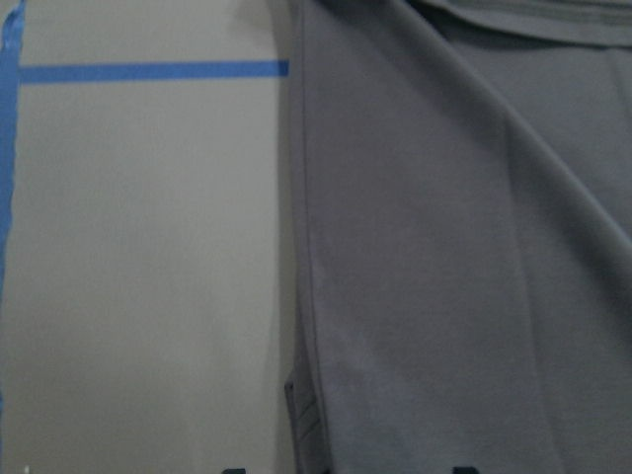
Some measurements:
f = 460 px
I need to know if the surface at (290, 453) is closer than 13 in to the camera.
=> Yes
I need to know if the surface at (101, 345) is closer than 5 in to the camera.
=> No
I need to know if the surface at (408, 207) is closer than 21 in to the camera.
=> Yes
I need to know if the surface at (409, 224) is closer than 4 in to the camera.
=> No
I need to know if the surface at (86, 234) is closer than 5.3 in to the camera.
=> No
